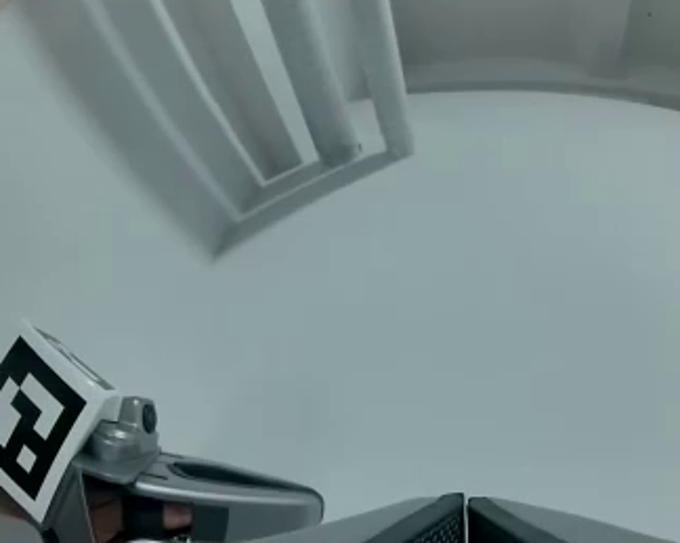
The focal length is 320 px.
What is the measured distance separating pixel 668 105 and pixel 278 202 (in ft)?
6.286

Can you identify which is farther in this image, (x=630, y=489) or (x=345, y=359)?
(x=345, y=359)

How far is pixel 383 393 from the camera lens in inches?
20.81

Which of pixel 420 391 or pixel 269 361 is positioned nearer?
pixel 420 391

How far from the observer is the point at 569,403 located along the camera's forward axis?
0.380 m

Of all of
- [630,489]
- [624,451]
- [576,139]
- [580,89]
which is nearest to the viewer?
[630,489]

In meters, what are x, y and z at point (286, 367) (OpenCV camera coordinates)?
(-0.113, 0.188, 0.644)

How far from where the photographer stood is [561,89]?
128.0cm

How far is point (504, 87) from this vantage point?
1.399 m

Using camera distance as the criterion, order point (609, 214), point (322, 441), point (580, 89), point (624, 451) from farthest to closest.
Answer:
point (580, 89)
point (609, 214)
point (322, 441)
point (624, 451)

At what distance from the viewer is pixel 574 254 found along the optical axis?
0.547m

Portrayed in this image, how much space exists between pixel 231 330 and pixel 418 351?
1.482 feet

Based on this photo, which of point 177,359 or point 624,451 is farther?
point 177,359

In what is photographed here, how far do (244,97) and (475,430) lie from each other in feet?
3.687

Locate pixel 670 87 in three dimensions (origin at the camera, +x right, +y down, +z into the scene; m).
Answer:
(1.698, -1.223, 1.086)

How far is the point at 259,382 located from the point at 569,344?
609 mm

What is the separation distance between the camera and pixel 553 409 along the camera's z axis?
0.387 meters

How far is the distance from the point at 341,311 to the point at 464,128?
749 millimetres

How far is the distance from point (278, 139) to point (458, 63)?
51.47 inches

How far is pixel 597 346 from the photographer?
41.4cm

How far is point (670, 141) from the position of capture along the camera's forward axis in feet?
2.199

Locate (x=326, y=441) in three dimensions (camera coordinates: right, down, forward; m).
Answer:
(-0.039, 0.287, 0.516)

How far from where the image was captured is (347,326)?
2.123ft
